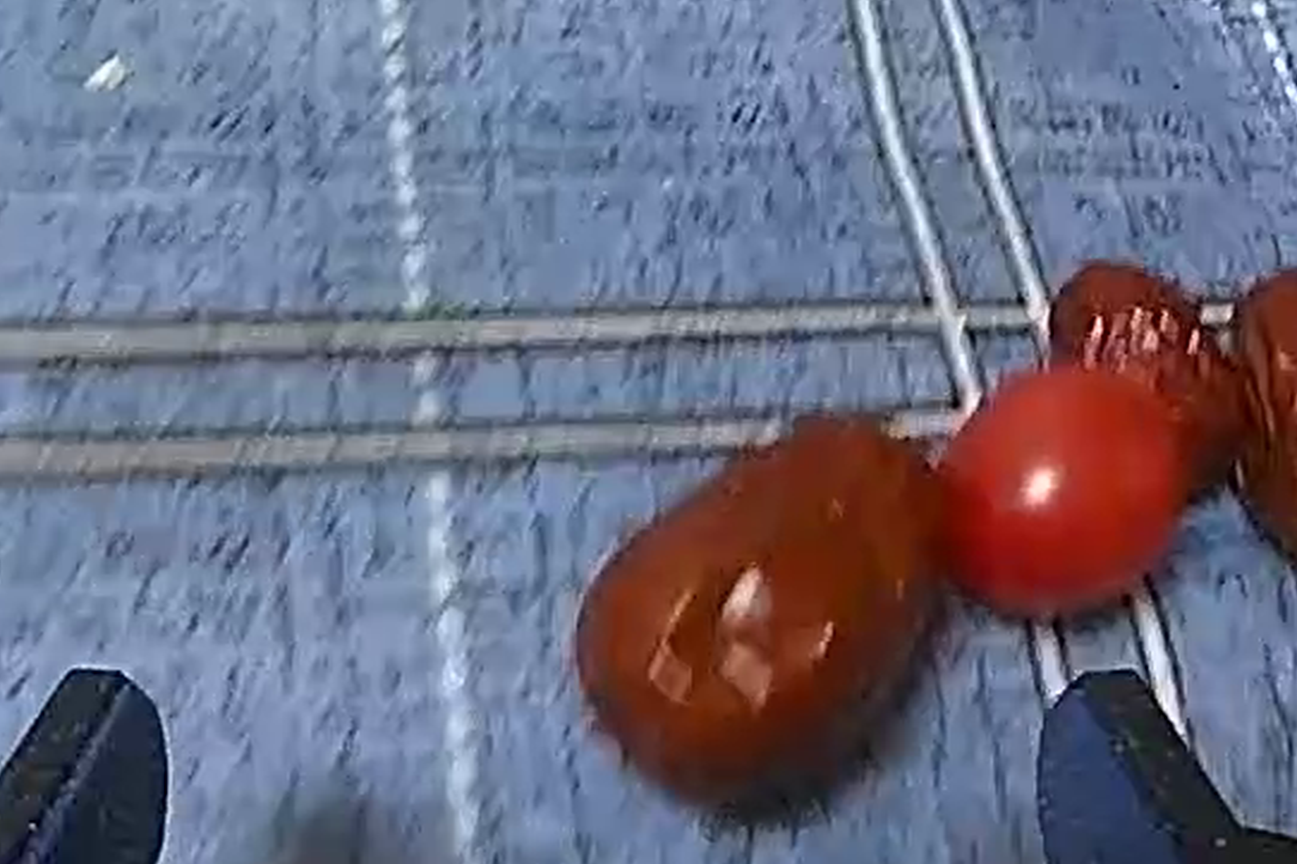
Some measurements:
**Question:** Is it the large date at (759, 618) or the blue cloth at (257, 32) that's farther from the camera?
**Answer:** The blue cloth is further away.

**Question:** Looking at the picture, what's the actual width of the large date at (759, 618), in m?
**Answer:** Just about 0.031 metres.

